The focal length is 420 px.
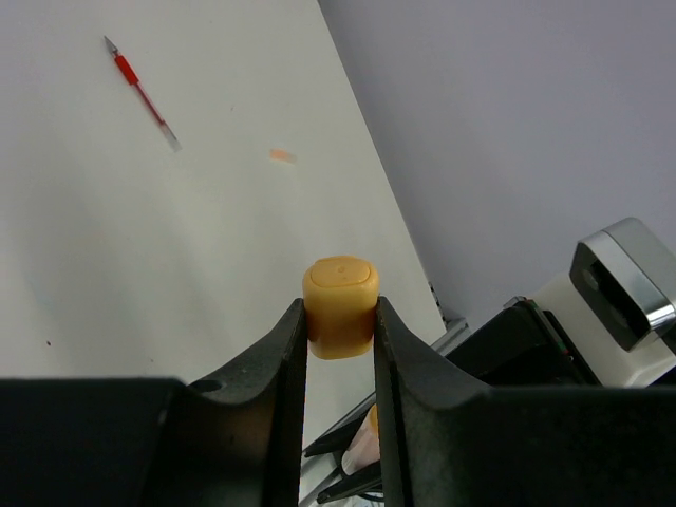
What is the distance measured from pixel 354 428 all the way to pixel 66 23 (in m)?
0.477

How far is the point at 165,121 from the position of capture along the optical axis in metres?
0.459

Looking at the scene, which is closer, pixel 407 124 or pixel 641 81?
pixel 641 81

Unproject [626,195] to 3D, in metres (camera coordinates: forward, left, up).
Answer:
(0.588, -0.406, 0.085)

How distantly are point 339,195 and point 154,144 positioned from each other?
11.04 inches

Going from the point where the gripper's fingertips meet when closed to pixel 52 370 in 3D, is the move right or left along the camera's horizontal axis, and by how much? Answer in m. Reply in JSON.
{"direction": "left", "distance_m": 0.230}

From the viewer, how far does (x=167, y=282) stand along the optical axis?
41.2cm

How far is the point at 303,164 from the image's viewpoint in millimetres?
604

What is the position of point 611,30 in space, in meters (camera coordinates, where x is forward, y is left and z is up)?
(0.557, -0.363, 0.306)

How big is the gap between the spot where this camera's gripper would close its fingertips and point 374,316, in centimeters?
1.6

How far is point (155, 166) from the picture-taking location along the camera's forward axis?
43.8 centimetres

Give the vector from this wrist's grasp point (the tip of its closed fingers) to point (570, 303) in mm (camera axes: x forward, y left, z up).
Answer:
(43, -108, -4)

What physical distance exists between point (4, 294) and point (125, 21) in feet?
1.073

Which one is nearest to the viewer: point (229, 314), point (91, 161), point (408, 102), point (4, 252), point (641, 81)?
point (4, 252)

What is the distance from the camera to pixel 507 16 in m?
0.631

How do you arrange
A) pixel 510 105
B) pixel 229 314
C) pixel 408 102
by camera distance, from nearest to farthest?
pixel 229 314
pixel 510 105
pixel 408 102

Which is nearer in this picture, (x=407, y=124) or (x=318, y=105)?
(x=318, y=105)

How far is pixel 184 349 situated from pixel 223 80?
0.349 m

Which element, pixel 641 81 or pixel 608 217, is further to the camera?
pixel 608 217

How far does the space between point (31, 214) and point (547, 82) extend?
67.2 centimetres

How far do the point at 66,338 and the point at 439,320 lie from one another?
569 mm

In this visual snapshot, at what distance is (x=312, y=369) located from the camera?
1.671ft

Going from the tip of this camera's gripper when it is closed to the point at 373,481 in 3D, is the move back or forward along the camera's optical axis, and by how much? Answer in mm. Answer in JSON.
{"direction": "forward", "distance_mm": 40}

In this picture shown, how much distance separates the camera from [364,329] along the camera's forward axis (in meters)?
0.138

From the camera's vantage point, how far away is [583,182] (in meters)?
0.618

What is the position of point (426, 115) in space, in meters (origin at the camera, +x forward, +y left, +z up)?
(0.749, -0.149, 0.253)

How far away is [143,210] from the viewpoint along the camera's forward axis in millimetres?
415
